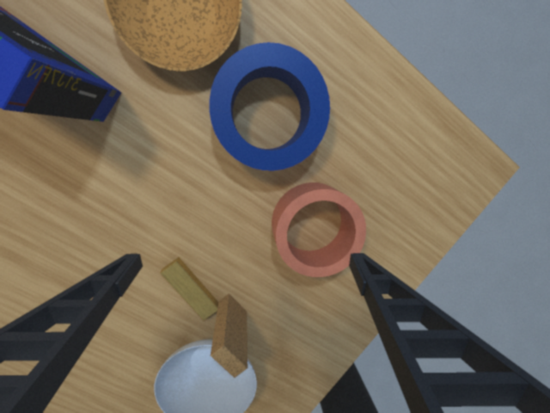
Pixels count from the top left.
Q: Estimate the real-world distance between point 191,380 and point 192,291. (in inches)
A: 5.3
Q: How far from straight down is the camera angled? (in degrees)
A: 15
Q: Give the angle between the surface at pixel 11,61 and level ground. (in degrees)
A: 0
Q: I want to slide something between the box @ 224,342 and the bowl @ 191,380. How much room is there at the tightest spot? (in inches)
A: 0.4
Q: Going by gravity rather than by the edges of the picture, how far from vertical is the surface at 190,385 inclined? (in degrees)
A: 51
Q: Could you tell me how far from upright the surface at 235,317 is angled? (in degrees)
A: 0
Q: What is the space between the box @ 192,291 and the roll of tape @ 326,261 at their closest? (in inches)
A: 4.2
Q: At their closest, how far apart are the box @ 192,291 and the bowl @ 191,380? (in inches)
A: 0.9
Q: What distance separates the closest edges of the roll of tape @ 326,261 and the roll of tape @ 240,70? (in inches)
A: 1.2
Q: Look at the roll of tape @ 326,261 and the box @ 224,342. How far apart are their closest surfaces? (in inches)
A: 3.5
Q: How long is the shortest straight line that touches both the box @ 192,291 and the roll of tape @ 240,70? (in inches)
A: 5.5
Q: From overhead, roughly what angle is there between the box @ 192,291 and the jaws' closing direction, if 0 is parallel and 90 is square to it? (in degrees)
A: 55
